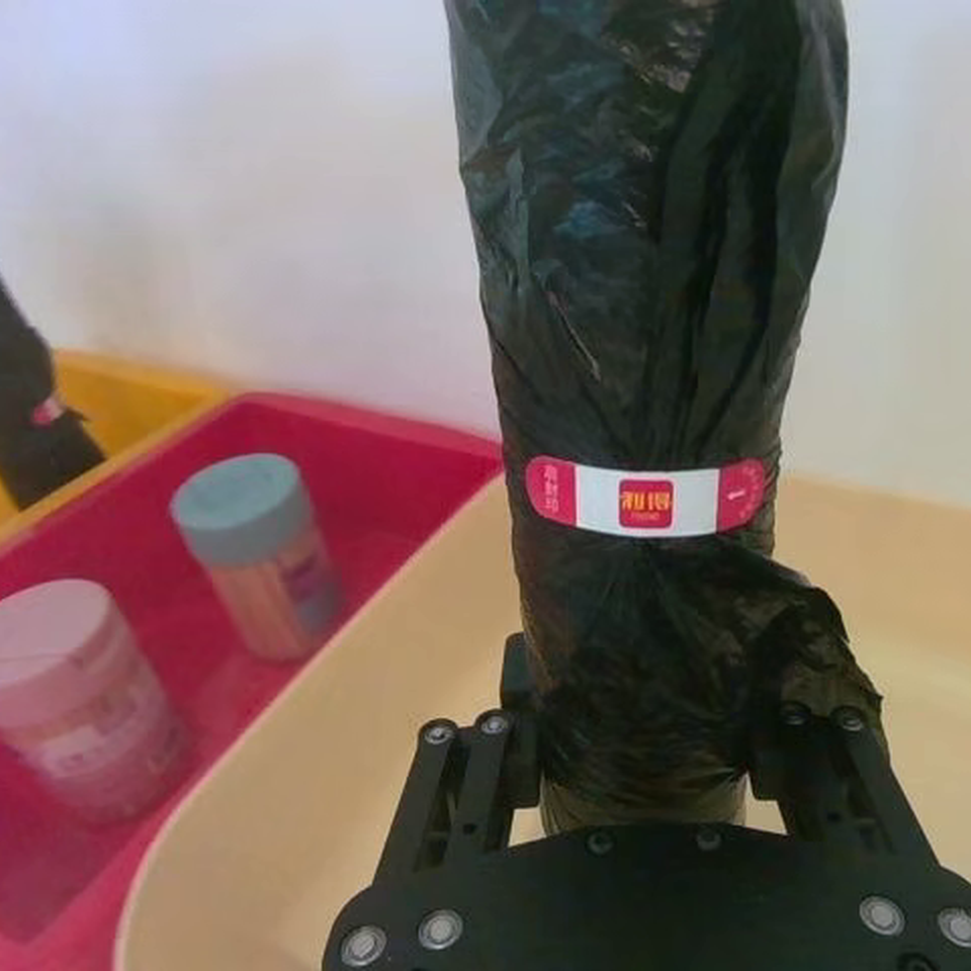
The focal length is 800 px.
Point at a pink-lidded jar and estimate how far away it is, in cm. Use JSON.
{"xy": [55, 672], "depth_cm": 24.6}
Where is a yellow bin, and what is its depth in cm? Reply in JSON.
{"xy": [136, 405], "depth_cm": 46.2}
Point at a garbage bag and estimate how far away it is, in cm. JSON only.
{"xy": [652, 142], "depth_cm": 8.9}
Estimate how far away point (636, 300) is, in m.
0.10
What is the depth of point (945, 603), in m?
0.27
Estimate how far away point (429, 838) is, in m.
0.13
